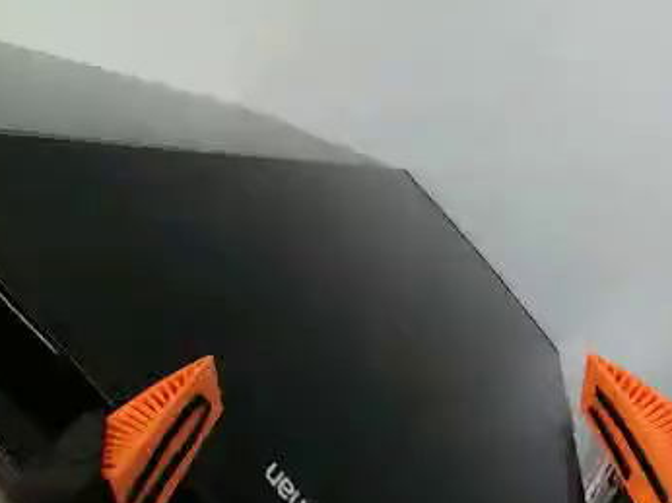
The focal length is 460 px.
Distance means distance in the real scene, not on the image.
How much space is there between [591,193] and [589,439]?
476mm

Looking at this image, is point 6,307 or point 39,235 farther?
point 39,235

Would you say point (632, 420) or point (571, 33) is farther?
point (571, 33)

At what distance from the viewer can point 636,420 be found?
126 millimetres

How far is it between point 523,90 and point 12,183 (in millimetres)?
790

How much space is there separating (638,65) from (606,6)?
11.1cm

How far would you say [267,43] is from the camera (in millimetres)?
989

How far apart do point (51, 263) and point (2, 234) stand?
21 mm

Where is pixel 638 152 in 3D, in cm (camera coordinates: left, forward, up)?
(-52.1, 74.2, 17.3)

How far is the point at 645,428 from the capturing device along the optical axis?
122 millimetres

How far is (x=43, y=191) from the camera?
0.242 m

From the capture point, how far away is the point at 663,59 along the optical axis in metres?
0.711

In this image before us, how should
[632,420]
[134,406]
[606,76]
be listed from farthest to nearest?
[606,76] > [134,406] > [632,420]

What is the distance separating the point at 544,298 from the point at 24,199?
81.0 cm

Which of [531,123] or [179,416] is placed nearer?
[179,416]

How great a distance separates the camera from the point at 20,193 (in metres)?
0.232

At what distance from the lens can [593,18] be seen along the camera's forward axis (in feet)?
2.444

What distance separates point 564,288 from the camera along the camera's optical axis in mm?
813

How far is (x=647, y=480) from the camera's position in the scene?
11.9cm

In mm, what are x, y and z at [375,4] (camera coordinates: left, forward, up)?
(-78, 888, 468)

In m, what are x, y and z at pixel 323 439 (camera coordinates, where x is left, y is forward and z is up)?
(0.006, 0.230, -0.094)

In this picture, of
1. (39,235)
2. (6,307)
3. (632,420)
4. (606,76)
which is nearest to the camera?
(632,420)

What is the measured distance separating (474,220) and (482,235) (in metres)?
0.033
